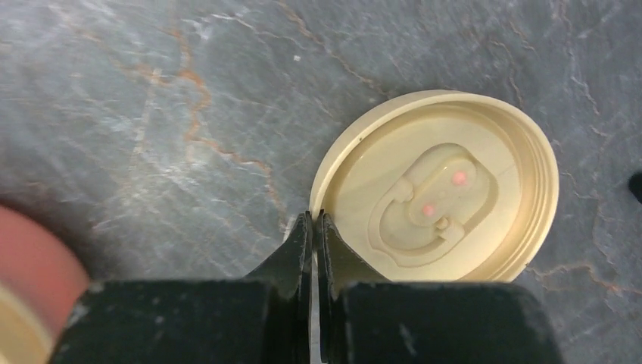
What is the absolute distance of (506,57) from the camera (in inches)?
6.18

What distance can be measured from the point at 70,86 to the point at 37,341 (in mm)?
97

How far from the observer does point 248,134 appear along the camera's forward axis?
0.15 meters

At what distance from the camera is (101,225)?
15.2 centimetres

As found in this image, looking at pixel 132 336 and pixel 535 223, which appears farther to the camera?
pixel 535 223

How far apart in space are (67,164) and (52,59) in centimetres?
4.3

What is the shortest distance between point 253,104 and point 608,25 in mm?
177

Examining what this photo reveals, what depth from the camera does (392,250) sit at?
164 mm

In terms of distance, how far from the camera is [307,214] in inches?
5.52

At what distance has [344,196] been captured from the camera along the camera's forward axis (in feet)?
0.49

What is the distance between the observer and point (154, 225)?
0.16 m

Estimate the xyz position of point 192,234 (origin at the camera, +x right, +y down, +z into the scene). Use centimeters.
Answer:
(-6.3, 2.5, 16.2)

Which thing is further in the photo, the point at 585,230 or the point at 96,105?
the point at 585,230

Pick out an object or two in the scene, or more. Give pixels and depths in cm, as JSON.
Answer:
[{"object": "round lid", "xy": [443, 190], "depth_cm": 15.6}]

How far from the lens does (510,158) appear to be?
154mm

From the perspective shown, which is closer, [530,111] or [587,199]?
[530,111]

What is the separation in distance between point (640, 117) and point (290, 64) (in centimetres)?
19.9

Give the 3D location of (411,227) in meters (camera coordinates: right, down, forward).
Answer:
(0.046, 0.022, 0.163)
